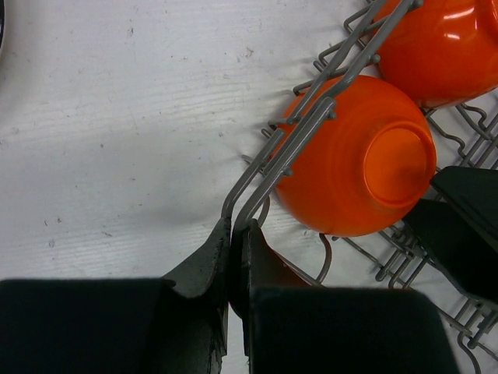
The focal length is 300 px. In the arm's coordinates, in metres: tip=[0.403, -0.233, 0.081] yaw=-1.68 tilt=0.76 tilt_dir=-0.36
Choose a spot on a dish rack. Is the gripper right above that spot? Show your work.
Dish rack: at (408, 253)
Where the gripper would land: (237, 239)
Offset right in the picture ≈ 0.157 m
Offset up in the picture ≈ -0.040 m
Picture right, in the arm's axes = (cos(yaw), sin(yaw)) = (cos(-1.68), sin(-1.68)) = (-0.109, -0.994)
Picture up, in the arm's axes = (-sin(yaw), cos(yaw)) = (0.994, -0.109)
Move = offset right * picture right + offset up * picture up = 0.157 * (-0.109, -0.994) + (-0.040) * (0.994, -0.109) = (-0.057, -0.152) m
New position = tip + move = (0.403, -0.233) + (-0.057, -0.152) = (0.346, -0.385) m
Length of the move = sqrt((-0.057)^2 + (-0.152)^2) = 0.162 m
Lined up (within 0.02 m)? 0.162 >= 0.02, so no
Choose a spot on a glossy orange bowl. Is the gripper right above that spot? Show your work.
Glossy orange bowl: at (366, 167)
Where the gripper would land: (237, 239)
Offset right in the picture ≈ 0.067 m
Offset up in the picture ≈ 0.034 m
Picture right, in the arm's axes = (cos(yaw), sin(yaw)) = (cos(-1.68), sin(-1.68)) = (-0.109, -0.994)
Picture up, in the arm's axes = (-sin(yaw), cos(yaw)) = (0.994, -0.109)
Move = offset right * picture right + offset up * picture up = 0.067 * (-0.109, -0.994) + 0.034 * (0.994, -0.109) = (0.026, -0.070) m
New position = tip + move = (0.403, -0.233) + (0.026, -0.070) = (0.429, -0.303) m
Length of the move = sqrt(0.026^2 + (-0.070)^2) = 0.075 m
Lined up (within 0.02 m)? 0.075 >= 0.02, so no
